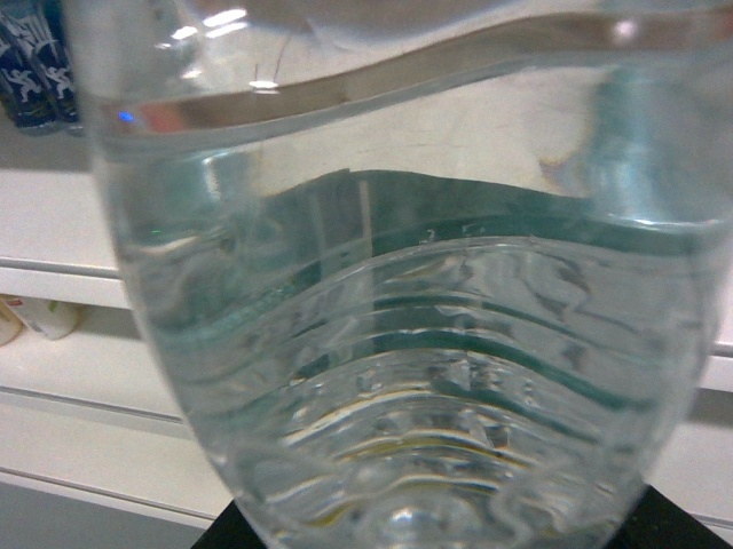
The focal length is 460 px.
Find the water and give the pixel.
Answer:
(402, 342)

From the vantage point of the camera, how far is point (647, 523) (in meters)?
0.068

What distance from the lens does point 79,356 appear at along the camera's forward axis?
0.708 meters

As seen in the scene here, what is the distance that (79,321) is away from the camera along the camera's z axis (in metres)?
0.746

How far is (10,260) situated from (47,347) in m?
0.379

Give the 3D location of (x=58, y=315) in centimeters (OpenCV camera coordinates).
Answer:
(-48.2, 4.0, 68.8)

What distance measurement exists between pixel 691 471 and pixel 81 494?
30.31 inches

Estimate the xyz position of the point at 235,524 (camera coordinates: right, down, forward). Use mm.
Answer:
(-24, 40, 77)

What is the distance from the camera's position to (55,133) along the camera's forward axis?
58.0cm

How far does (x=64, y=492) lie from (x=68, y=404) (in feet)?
0.395

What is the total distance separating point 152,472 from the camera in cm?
62.7

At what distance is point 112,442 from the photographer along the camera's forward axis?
0.653 m

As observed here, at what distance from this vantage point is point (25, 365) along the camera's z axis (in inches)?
27.85

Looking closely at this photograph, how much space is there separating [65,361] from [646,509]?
32.49 inches

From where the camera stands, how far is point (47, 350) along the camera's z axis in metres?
0.719
